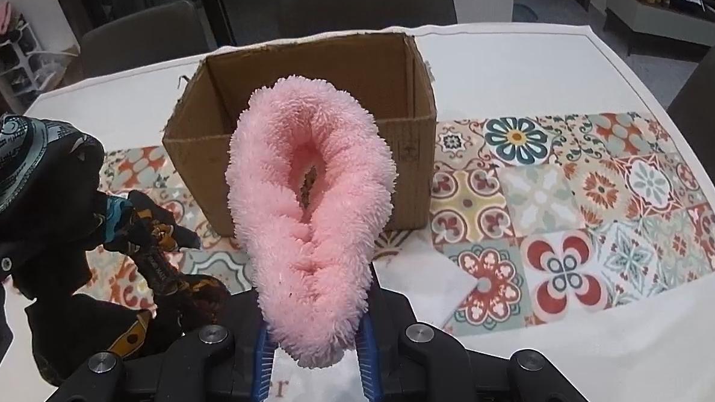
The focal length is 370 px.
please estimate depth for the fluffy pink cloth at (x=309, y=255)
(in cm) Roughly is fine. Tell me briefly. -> Maybe 9 cm.
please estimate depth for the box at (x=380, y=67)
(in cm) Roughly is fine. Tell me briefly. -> Maybe 40 cm.
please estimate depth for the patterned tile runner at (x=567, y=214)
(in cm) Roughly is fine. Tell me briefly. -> Maybe 35 cm.
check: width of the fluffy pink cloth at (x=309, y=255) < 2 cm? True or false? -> false
